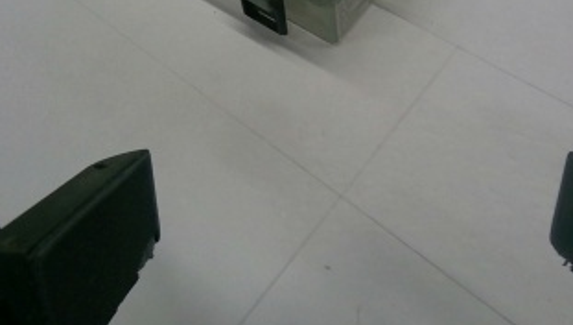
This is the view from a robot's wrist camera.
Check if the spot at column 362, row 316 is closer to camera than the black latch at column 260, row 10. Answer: yes
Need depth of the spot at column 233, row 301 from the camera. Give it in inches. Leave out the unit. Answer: 6.6
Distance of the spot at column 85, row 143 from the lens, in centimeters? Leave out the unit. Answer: 20.9
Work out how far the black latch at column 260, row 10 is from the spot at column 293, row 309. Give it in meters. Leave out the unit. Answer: 0.138
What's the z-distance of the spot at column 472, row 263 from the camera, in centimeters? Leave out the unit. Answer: 15.4
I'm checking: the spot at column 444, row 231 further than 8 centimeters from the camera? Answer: yes
